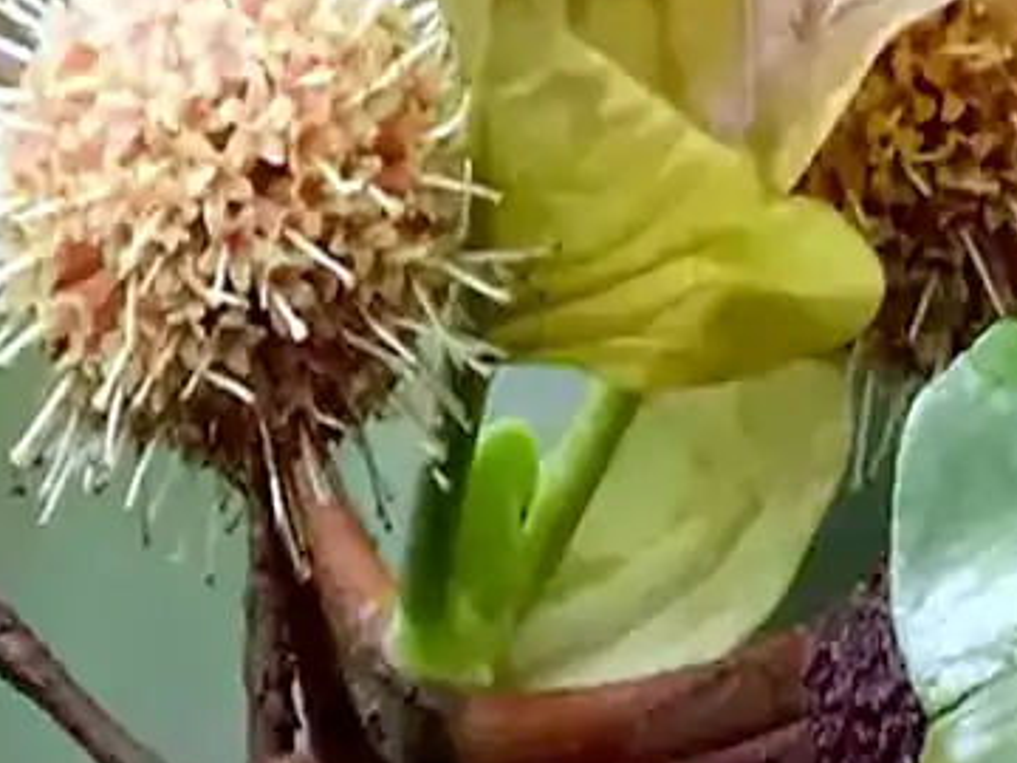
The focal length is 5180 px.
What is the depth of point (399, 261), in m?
0.189
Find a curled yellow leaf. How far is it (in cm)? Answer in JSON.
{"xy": [603, 151], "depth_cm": 18.5}
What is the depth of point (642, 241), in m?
0.186
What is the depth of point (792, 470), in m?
0.216
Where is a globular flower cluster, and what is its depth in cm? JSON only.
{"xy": [216, 162], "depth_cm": 18.9}
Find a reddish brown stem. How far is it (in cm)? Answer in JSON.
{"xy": [560, 716], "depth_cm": 20.6}
